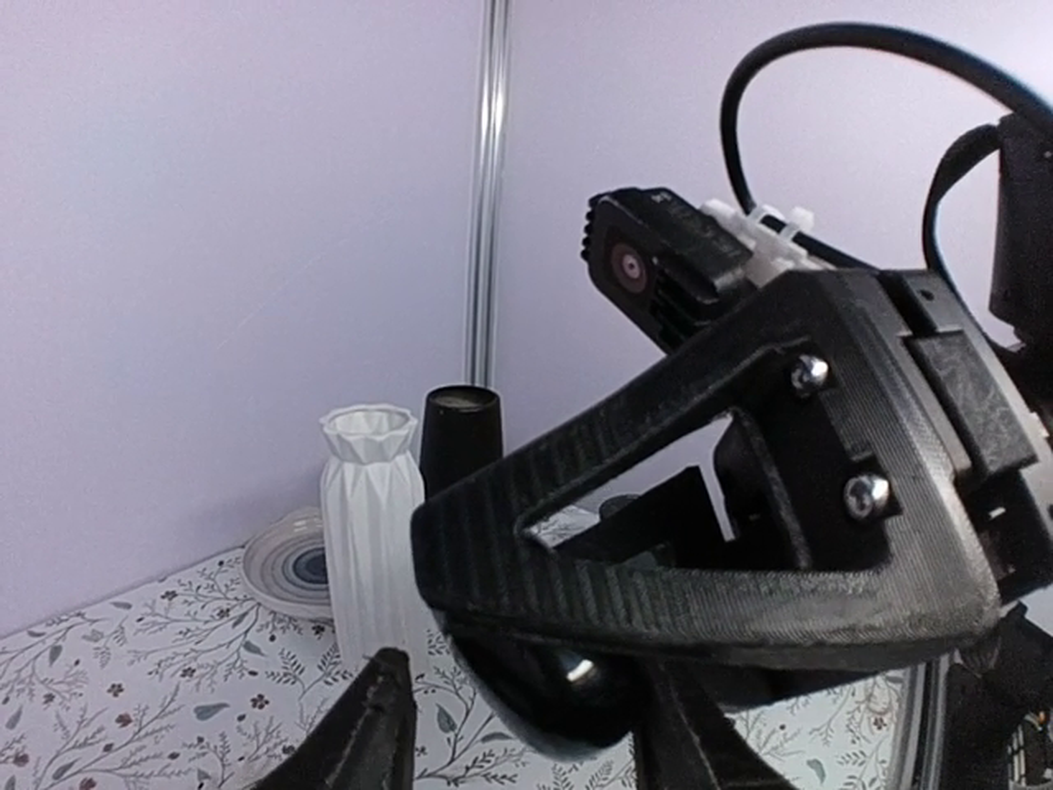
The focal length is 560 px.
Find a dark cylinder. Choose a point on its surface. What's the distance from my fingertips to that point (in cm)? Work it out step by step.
Where the fingertips would meet: pixel (523, 671), depth: about 9.4 cm
Dark cylinder: pixel (461, 432), depth: about 50.9 cm
Forward = object depth - fingertip depth = 50.9 - 9.4 = 41.5 cm
Right of the fingertips: about -5.5 cm
Down from the fingertips: about -1.2 cm
Straight-line distance = sqrt(forward^2 + right^2 + down^2) = sqrt(41.5^2 + (-5.5)^2 + (-1.2)^2) = 41.9 cm
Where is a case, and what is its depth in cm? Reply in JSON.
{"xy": [552, 692], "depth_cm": 7.4}
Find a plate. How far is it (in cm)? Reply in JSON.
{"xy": [293, 563], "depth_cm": 57.3}
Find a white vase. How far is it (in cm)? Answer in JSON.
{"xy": [375, 527], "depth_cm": 37.7}
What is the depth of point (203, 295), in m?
0.517
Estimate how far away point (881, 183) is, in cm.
49.2
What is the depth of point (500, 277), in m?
0.835
